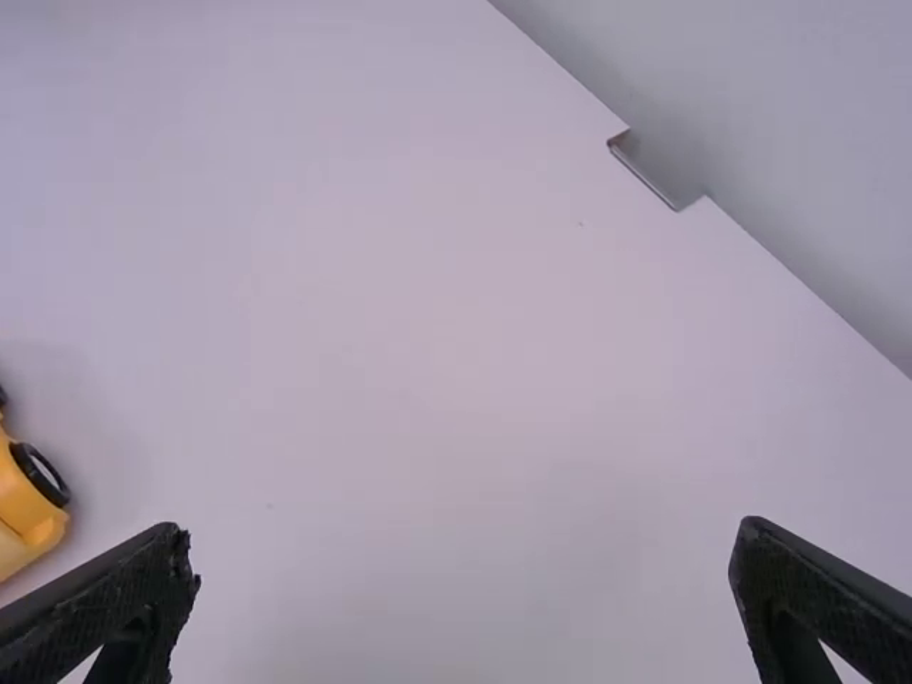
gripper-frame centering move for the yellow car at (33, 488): Left: 5.7 in, down: 2.0 in.
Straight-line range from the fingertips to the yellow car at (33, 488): 6.7 in.
